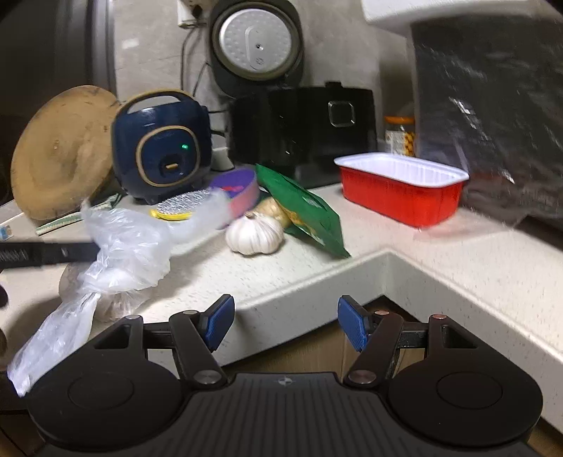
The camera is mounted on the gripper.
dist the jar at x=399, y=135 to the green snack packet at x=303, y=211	12 in.
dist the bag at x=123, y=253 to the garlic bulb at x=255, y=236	5 in.
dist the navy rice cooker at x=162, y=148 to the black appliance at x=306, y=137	10 in.
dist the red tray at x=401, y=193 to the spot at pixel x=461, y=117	5 in.
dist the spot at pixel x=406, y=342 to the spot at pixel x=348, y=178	11 in.
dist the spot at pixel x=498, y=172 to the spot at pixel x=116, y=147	24 in.
